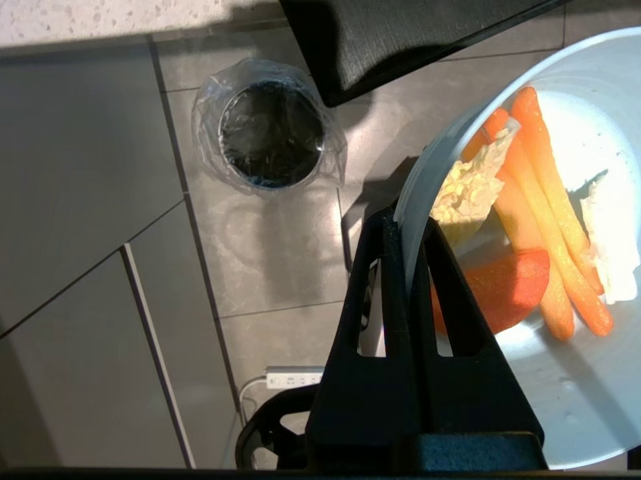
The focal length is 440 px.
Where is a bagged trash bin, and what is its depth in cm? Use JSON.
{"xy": [269, 135], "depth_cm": 82.7}
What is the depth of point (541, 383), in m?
0.151
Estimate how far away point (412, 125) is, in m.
1.077
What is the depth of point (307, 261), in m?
1.165
